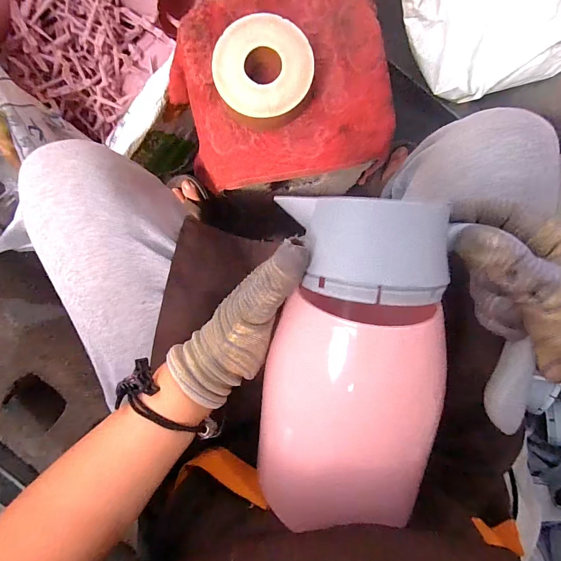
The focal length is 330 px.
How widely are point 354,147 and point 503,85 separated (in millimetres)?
454

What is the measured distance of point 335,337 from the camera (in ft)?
0.739

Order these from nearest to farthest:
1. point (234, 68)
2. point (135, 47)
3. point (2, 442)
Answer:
point (234, 68) < point (135, 47) < point (2, 442)

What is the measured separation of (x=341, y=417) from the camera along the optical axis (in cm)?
24.0

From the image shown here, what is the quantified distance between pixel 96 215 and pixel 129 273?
5.3cm

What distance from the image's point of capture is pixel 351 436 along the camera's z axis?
0.240 metres

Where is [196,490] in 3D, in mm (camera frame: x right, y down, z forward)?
(-79, 198, 318)

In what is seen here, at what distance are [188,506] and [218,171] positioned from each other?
0.333 meters

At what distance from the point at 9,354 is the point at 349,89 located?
69.7 centimetres

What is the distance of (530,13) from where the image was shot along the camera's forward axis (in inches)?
21.87

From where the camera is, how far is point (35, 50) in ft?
1.545

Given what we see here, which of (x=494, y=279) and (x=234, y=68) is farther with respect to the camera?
(x=234, y=68)

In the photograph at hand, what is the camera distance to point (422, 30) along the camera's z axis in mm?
537

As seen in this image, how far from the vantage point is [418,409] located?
0.739 ft

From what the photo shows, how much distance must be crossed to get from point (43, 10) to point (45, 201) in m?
0.404

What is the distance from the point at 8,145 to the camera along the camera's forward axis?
1.396 ft

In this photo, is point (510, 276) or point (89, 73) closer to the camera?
point (510, 276)

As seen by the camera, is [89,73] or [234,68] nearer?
[234,68]

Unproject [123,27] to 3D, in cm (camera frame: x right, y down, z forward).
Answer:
(-23.5, -38.0, 49.5)

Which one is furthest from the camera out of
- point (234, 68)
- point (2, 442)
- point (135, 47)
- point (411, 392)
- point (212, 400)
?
point (2, 442)

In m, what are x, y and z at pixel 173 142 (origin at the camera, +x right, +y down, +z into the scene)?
(-0.179, -0.232, 0.556)

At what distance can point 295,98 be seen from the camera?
1.066 feet

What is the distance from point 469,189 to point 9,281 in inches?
29.15
